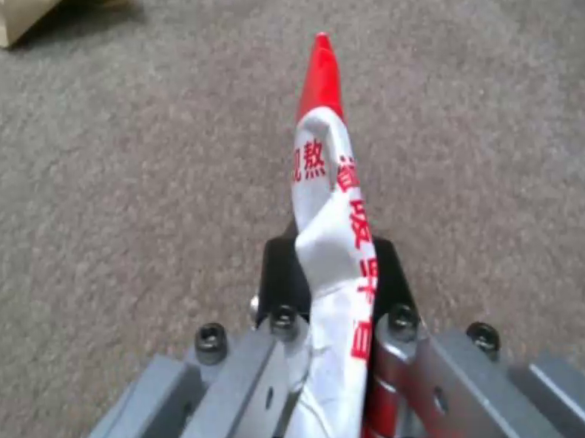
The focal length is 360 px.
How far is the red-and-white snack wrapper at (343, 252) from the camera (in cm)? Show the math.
Physical size ≈ 2.4 cm
Edge pixels: (295, 250), (374, 254)
Size in pixels = √((374 − 295)² + (254 − 250)²) = 79 px
Depth = focal length × physical size / size in pixels = 360 × 2.4 / 79 = 10.9 cm
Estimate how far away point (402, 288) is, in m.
0.111
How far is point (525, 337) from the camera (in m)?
0.150
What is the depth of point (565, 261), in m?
0.163
